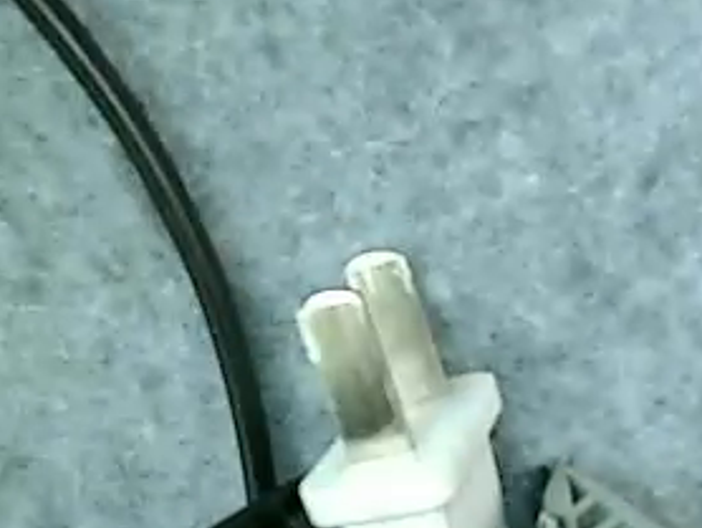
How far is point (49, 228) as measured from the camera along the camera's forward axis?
0.123m

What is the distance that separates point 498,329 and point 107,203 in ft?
0.141

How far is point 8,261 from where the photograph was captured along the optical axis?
12.5 centimetres

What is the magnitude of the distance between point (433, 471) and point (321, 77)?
40mm

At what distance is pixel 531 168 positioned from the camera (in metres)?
0.114

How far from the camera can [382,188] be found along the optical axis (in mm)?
116

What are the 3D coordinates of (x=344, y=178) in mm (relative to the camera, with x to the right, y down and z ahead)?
(-1, -9, 117)

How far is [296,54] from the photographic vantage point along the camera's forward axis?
4.45 inches

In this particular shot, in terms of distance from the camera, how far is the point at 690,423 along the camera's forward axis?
0.391ft

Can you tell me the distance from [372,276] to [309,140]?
0.60 inches

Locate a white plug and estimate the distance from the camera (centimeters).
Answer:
(412, 483), 10.5 centimeters

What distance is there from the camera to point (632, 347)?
0.386ft

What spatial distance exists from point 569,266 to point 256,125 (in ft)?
0.114

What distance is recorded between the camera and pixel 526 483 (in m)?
0.124

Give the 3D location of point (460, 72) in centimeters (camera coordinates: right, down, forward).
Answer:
(1.1, -1.8, 11.2)
